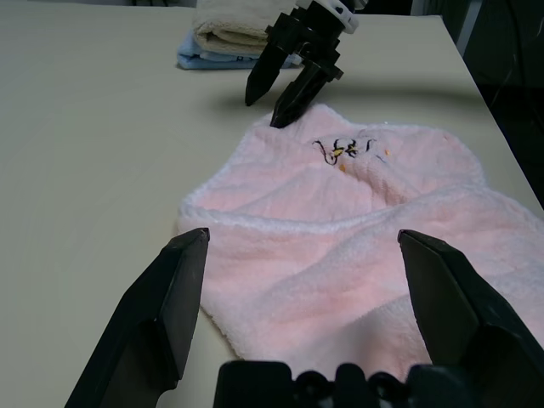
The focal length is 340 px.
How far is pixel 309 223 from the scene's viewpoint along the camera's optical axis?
0.235 m

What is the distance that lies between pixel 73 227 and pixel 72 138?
0.144 metres

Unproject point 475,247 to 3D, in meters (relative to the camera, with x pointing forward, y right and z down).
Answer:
(0.229, 0.139, 0.028)

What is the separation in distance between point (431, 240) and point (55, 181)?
31.1 centimetres

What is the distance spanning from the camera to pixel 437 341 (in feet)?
0.294

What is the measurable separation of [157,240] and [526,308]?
23.7cm

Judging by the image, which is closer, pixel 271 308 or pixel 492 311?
pixel 492 311

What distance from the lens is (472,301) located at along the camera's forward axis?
0.077 meters

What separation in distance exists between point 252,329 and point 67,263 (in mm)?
139

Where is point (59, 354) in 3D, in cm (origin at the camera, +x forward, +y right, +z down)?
(17.9, -11.5, 7.9)

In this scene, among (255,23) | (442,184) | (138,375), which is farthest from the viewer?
(255,23)

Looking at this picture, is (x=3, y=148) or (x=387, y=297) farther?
(x=3, y=148)

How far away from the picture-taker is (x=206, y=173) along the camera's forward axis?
0.970 feet

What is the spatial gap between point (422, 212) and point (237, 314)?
0.509 ft

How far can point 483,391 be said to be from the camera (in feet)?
0.242

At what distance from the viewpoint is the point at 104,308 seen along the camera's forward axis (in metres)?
0.198

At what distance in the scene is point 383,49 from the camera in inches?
21.15

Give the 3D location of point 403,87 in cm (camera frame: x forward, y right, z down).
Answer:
(42.6, 16.7, -15.2)

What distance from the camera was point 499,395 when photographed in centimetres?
7.0

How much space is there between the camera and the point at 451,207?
0.252 meters

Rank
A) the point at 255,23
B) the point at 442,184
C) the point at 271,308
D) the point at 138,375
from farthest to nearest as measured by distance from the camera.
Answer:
the point at 255,23 > the point at 442,184 > the point at 271,308 > the point at 138,375

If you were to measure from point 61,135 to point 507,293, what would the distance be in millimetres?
419

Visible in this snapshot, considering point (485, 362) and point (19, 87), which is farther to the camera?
point (19, 87)
